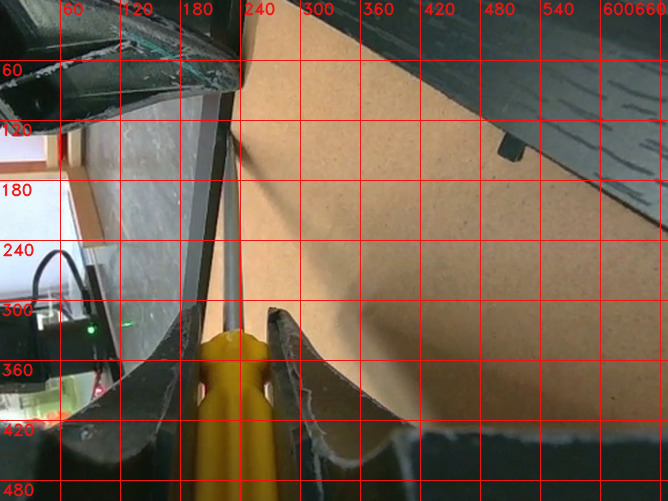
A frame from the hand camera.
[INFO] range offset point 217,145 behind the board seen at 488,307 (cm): 10.4
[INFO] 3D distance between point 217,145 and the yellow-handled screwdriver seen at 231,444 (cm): 13.7
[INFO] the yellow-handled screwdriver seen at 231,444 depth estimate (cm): 10.0
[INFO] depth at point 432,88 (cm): 11.6
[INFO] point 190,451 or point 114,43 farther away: point 114,43
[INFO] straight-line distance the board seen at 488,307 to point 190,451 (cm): 5.8
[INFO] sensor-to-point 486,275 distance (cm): 11.0
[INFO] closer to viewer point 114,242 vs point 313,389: point 313,389
